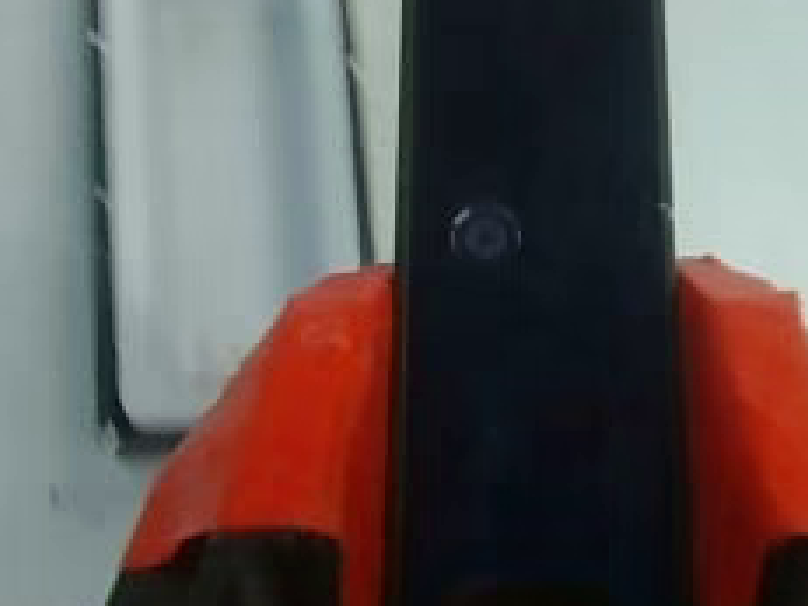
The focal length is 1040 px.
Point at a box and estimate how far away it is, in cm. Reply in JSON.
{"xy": [222, 159], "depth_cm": 20.8}
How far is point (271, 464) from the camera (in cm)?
8.2
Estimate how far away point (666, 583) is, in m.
0.099
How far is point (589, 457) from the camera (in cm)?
10.2
